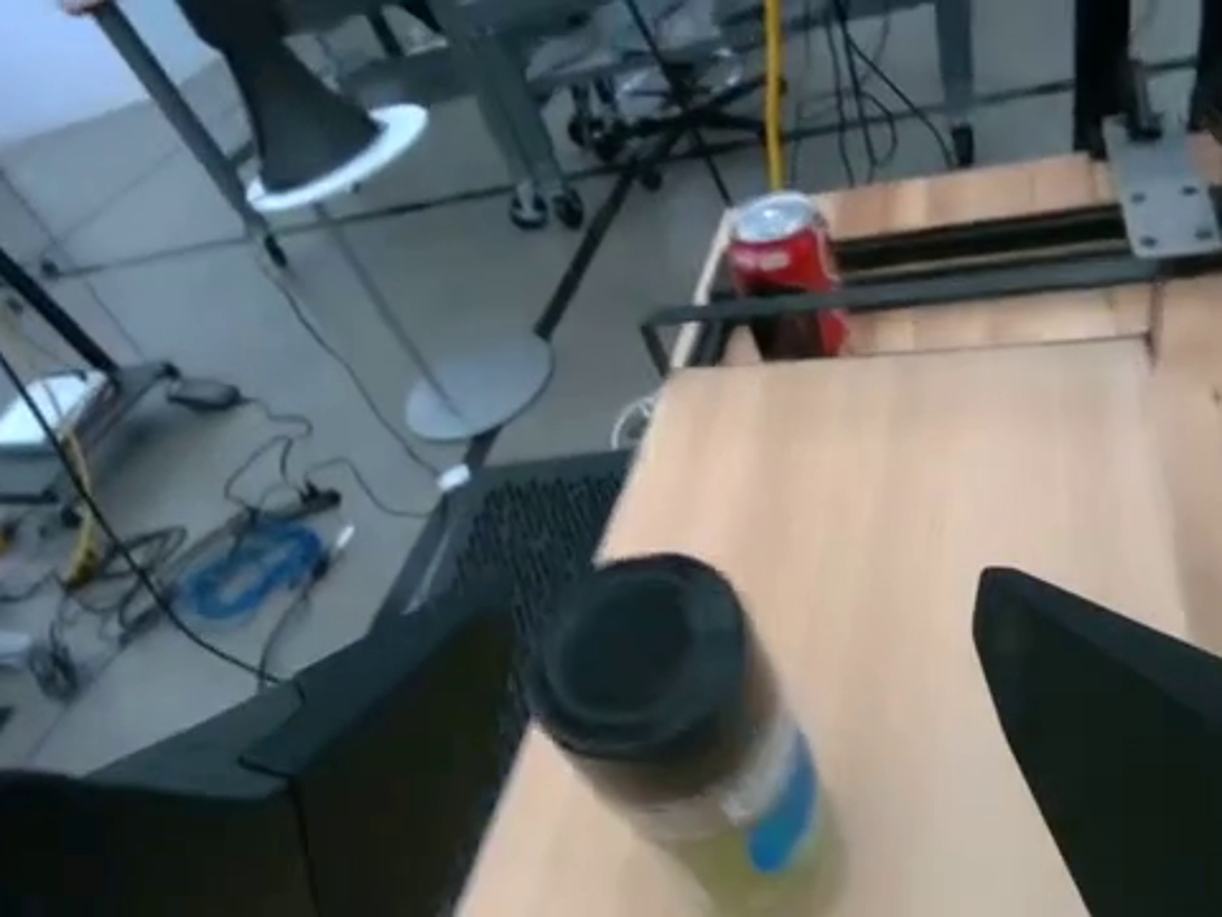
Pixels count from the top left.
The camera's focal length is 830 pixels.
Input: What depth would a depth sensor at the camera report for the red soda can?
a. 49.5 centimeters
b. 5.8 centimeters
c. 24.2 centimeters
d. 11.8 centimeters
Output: a. 49.5 centimeters
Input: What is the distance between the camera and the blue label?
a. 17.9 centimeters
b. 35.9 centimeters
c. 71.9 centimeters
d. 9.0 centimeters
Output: a. 17.9 centimeters
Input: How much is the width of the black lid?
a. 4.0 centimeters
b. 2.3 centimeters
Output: a. 4.0 centimeters
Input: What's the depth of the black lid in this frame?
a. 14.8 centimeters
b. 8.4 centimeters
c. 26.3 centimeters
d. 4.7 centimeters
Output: a. 14.8 centimeters
